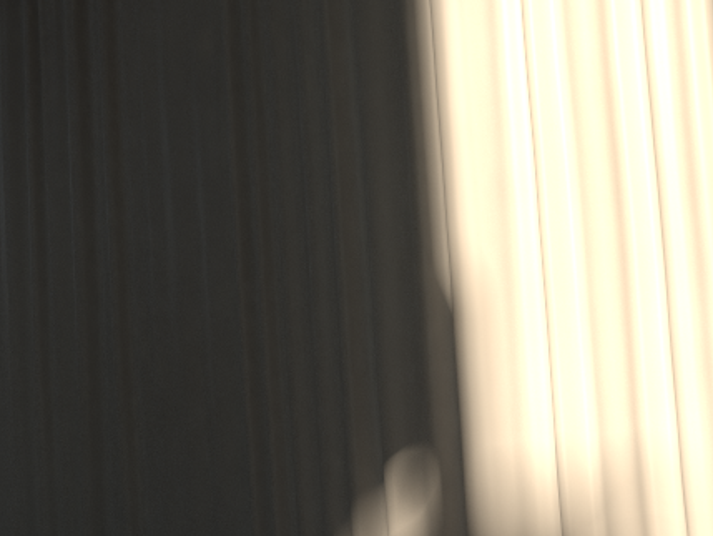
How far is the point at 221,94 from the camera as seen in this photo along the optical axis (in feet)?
29.3

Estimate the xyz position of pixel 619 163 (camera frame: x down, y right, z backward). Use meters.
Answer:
(-0.49, 1.25, -7.00)

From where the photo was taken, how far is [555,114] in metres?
7.31

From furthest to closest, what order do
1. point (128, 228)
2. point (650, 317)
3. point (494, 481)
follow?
point (128, 228) > point (494, 481) > point (650, 317)

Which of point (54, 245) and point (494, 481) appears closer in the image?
point (494, 481)

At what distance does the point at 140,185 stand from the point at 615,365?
3694 millimetres

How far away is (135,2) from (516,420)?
13.1 feet

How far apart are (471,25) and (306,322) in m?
1.89

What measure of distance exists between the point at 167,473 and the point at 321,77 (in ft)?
8.53

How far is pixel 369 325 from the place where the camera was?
8071 mm

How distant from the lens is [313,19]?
8.47m

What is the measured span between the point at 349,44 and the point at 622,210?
211cm

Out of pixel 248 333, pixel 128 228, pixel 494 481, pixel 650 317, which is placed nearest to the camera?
pixel 650 317

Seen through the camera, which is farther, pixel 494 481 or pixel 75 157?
pixel 75 157

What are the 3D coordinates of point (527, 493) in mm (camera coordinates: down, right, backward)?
(1120, 851, -7180)

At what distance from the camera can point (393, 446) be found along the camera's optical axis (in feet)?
25.4

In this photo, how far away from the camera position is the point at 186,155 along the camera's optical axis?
29.8 ft

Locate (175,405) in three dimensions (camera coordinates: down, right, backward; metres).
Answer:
(0.85, -1.12, -8.99)

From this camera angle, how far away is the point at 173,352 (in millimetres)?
9017

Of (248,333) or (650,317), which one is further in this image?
(248,333)

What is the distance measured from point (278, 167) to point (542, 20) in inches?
74.5

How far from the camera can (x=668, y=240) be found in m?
6.77

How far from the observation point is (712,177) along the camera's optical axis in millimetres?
6696
